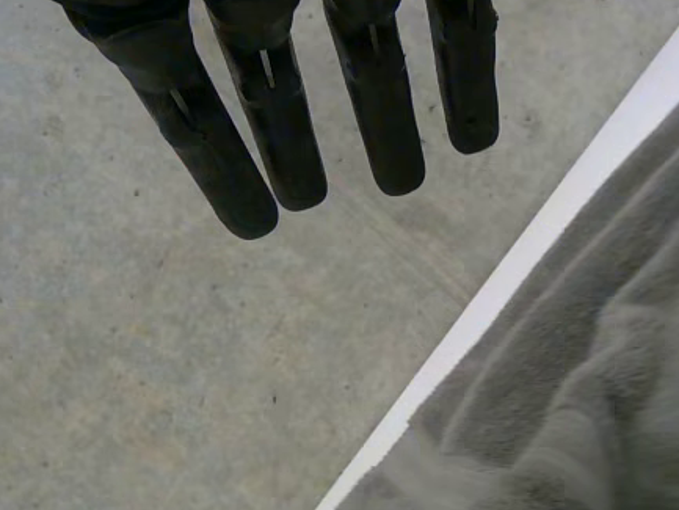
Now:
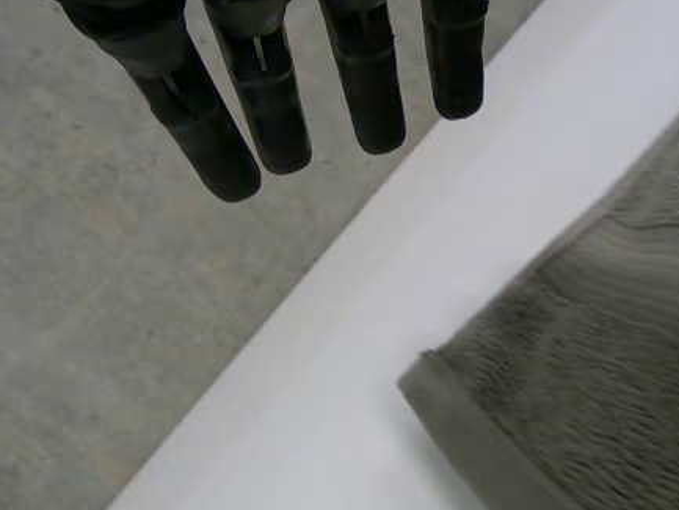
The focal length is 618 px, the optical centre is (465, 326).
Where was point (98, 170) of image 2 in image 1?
[156, 416]
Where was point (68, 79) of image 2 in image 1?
[137, 347]
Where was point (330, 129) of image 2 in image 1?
[348, 360]
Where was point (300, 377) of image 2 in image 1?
out of view
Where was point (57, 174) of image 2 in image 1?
[123, 424]
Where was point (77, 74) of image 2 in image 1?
[144, 342]
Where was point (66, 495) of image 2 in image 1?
out of view
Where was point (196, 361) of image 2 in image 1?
out of view
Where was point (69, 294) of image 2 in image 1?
out of view
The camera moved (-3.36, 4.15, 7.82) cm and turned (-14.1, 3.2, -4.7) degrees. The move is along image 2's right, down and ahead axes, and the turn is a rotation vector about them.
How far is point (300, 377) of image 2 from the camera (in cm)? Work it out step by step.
Same point in image 1: out of view, so can't triangulate
Estimated depth ≈ 39.4 cm
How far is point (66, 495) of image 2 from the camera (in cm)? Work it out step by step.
Same point in image 1: out of view, so can't triangulate
Estimated depth ≈ 51.9 cm
